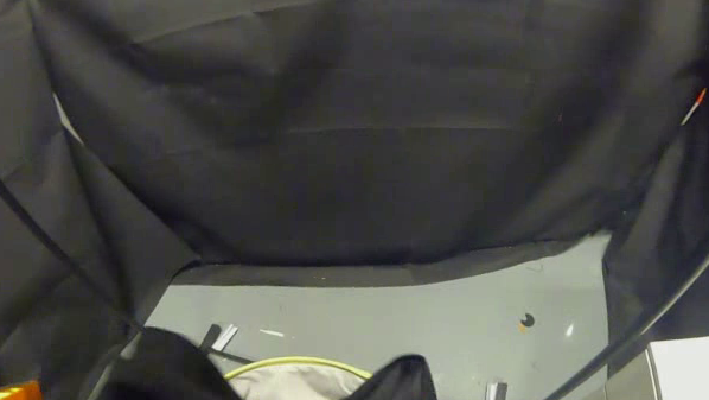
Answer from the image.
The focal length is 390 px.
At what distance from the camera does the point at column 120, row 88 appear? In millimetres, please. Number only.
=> 689
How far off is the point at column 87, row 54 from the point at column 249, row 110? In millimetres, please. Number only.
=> 415
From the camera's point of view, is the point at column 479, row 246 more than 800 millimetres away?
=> Yep.
